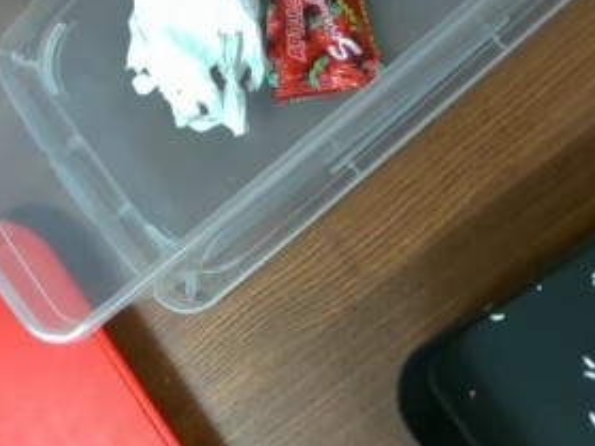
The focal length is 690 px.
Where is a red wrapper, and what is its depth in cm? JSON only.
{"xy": [323, 50], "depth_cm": 31.1}
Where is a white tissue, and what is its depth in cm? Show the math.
Position in the image: (195, 18)
Opposite edges: (133, 12), (257, 19)
Span in pixels = √((257 − 133)² + (19 − 12)²) = 124 px
Actual span ≈ 6.0 cm
Depth = focal length × actual span ÷ span in pixels = 690 × 6.0 ÷ 124 = 33.4 cm
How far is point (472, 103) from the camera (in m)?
0.31
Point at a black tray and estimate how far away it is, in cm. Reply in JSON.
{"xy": [497, 393], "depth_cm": 30.5}
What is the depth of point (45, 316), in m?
0.26
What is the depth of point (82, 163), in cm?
36.7
